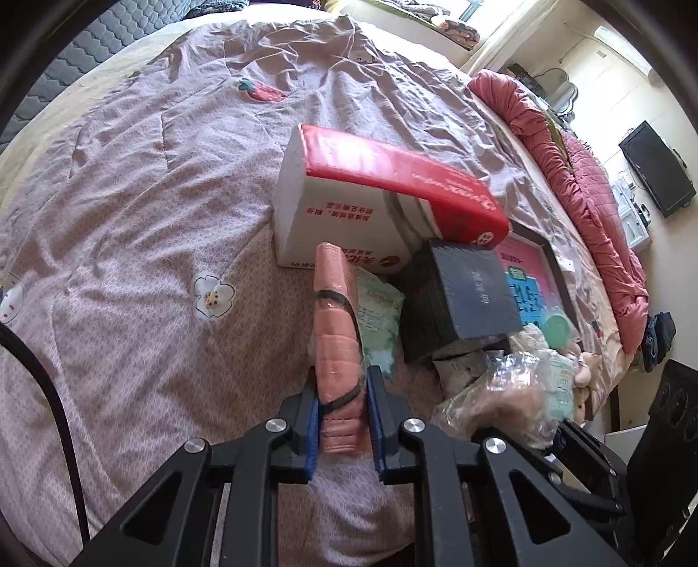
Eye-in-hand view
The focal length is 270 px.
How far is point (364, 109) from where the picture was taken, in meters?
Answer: 0.308 m
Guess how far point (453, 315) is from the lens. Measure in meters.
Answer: 0.155 m
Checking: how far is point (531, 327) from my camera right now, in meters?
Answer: 0.229 m
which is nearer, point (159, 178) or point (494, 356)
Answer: point (159, 178)
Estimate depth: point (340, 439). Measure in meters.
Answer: 0.091 m
